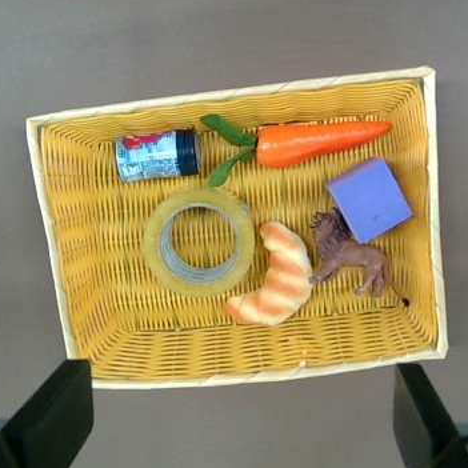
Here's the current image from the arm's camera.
Edge to edge, the yellow basket spans 38.3 cm.
The true width of the purple cube is 6.0 cm.
The purple cube lies at roughly 50.8 cm from the camera.
The longest visible dimension of the small labelled bottle is 8.3 cm.
Along the camera's viewing axis, the small labelled bottle is 50.8 cm out.
From the image, the width of the small labelled bottle is estimated at 4.2 cm.
